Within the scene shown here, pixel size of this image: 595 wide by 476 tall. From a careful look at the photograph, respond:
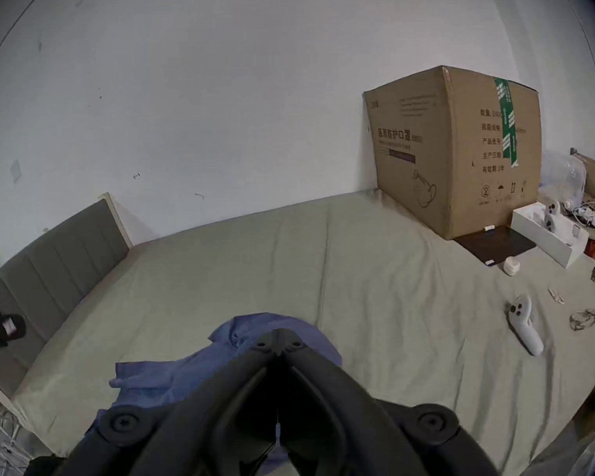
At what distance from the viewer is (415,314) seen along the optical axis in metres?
0.395

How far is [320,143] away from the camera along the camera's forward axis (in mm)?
1017

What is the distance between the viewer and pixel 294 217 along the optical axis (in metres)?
0.963

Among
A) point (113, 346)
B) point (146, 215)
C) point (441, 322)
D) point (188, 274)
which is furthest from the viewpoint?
point (146, 215)

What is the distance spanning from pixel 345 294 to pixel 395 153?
2.128 ft

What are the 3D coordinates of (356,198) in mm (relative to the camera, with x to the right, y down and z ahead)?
(279, -188, 1026)

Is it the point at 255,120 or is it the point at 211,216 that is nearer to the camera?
the point at 255,120

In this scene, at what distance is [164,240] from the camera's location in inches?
41.71

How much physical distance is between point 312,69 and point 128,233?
1402mm

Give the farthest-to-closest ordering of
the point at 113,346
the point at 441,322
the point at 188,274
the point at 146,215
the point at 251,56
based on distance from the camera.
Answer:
the point at 146,215, the point at 251,56, the point at 188,274, the point at 113,346, the point at 441,322

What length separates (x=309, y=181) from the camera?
1095mm

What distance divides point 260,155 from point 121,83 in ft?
2.977

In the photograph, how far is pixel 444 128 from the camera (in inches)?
18.59

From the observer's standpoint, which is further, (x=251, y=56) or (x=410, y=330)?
(x=251, y=56)

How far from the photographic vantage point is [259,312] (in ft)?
1.604

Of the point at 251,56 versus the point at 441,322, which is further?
the point at 251,56

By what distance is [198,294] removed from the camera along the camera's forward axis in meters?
0.585

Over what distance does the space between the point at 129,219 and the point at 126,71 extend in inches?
34.55

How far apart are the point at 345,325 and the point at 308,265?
0.231m

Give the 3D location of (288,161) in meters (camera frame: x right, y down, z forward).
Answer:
(-0.041, -0.372, 1.046)

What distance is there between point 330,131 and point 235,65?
556mm

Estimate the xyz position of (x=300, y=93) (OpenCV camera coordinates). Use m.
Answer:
(0.026, -0.674, 0.900)

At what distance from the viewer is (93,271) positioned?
782 millimetres
